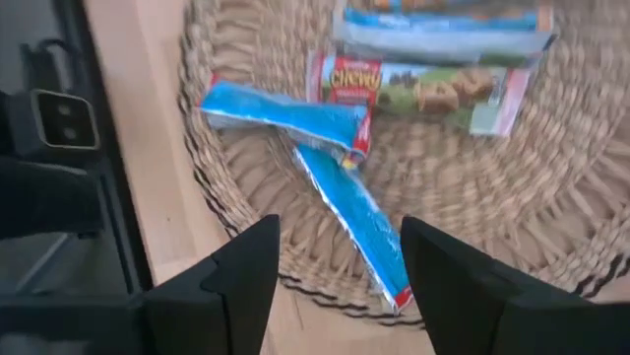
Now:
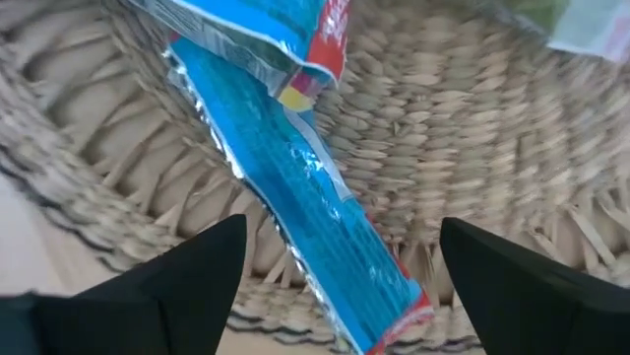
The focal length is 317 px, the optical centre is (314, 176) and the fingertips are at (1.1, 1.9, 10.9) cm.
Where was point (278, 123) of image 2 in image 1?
[343, 177]
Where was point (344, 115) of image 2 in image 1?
[376, 174]
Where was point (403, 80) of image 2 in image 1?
[404, 154]
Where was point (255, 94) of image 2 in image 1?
[333, 164]
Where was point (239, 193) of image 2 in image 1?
[323, 218]
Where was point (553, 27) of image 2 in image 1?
[469, 124]
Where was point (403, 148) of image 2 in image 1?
[410, 189]
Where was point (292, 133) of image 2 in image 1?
[349, 181]
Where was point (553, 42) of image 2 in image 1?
[471, 131]
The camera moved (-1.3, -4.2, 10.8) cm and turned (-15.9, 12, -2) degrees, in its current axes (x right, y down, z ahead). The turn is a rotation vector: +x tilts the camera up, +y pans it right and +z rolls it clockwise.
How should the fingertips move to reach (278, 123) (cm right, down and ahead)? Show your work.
Same point in image 1: (343, 177)
Lens distortion: small
Corrected for the turn = (343, 177) rotated by (15.9, -12, 2) degrees = (277, 86)
Shift in y = 86 - 123 = -37 px
Pixels from centre = 86 - 176 = -90 px
Depth = (focal length * move down - pixels from centre * move ahead) / shift = (317 * (-4.2) - (-90) * 10.8) / (-37) = (-1331.4 - (-972)) / (-37) = -359.4 / (-37) = 9.7 cm
Right of the camera = (x - centre x) * depth / focal length = (278 - 314) * 9.7 / 317 = -1.1 cm
Down from the camera = (y - centre y) * depth / focal length = (123 - 176) * 9.7 / 317 = -1.6 cm
From the fingertips = (right, down, depth) - fingertips = (-1.1, -1.6, 9.7) - (1.1, 1.9, 10.9) = (-2.2, -3.5, -1.2) cm
Between the fingers? no
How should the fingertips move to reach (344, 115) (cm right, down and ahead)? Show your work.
Same point in image 1: (376, 174)
Lens distortion: small
Corrected for the turn = (376, 174) rotated by (15.9, -12, 2) degrees = (311, 85)
Shift in x = 311 - 344 = -33 px
Pixels from centre = 311 - 314 = -3 px
Depth = (focal length * move right - pixels from centre * move ahead) / shift = (317 * (-1.3) - (-3) * 10.8) / (-33) = (-412.1 - (-32.4)) / (-33) = -379.7 / (-33) = 11.5 cm
Right of the camera = (x - centre x) * depth / focal length = (344 - 314) * 11.5 / 317 = 1.1 cm
Down from the camera = (y - centre y) * depth / focal length = (115 - 176) * 11.5 / 317 = -2.2 cm
From the fingertips = (right, down, depth) - fingertips = (1.1, -2.2, 11.5) - (1.1, 1.9, 10.9) = (0.0, -4.1, 0.6) cm
Between the fingers? no
